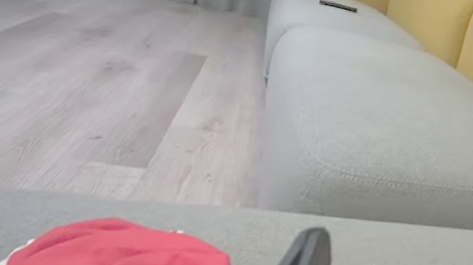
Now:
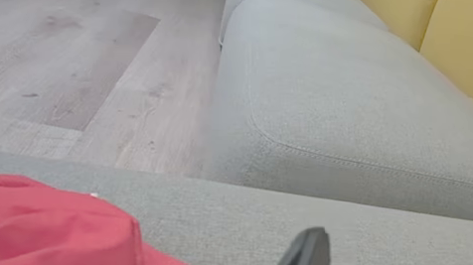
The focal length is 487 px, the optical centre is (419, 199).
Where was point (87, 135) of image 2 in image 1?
[149, 171]
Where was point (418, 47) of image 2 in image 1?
[455, 64]
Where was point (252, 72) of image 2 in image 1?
[302, 103]
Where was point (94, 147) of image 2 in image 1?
[156, 182]
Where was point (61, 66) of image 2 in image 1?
[120, 108]
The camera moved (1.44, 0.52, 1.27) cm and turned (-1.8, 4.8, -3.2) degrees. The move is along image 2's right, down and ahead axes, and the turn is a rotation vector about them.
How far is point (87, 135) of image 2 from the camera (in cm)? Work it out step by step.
Match in image 1: (149, 171)
Lens distortion: too large to triangulate
Depth ≈ 107.8 cm
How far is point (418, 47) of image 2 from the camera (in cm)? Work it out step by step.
Match in image 1: (455, 64)
Lens distortion: small
Corrected for the turn = (455, 64) rotated by (1.8, -4.8, 3.2) degrees = (422, 49)
Disparity in x = 422 - 418 = 4 px, too small to triangulate
Depth ≈ 172.1 cm
